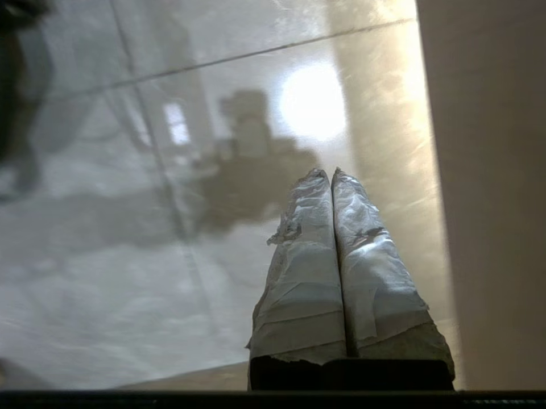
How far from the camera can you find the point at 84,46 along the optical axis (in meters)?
0.628

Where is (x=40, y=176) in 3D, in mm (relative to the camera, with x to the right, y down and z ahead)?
(-418, -50, 687)

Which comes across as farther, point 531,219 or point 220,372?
point 220,372

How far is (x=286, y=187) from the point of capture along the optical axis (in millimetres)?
677

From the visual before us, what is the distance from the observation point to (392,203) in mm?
679

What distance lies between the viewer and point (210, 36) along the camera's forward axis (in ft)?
2.021

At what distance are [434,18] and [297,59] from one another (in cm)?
29.5

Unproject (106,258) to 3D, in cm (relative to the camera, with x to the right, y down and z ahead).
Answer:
(-31.8, 10.4, 72.6)

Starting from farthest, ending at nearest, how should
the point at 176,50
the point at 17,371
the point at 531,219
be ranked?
the point at 17,371 > the point at 176,50 > the point at 531,219

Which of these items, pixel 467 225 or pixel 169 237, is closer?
pixel 467 225

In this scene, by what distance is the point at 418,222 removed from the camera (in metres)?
0.687

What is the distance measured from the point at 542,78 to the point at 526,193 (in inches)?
3.43

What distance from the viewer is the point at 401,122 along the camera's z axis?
25.19 inches

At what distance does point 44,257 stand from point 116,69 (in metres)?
0.382

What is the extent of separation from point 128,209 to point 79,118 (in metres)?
0.177

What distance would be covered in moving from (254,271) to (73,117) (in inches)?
16.73

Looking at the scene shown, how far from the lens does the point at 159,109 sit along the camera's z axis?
65.0 centimetres

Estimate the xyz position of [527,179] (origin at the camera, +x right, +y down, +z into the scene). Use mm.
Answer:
(190, -18, 260)

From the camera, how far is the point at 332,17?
0.601 meters

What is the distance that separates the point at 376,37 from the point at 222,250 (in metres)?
0.469

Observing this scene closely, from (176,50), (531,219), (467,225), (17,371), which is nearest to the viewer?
(531,219)

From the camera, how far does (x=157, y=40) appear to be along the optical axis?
0.621 metres
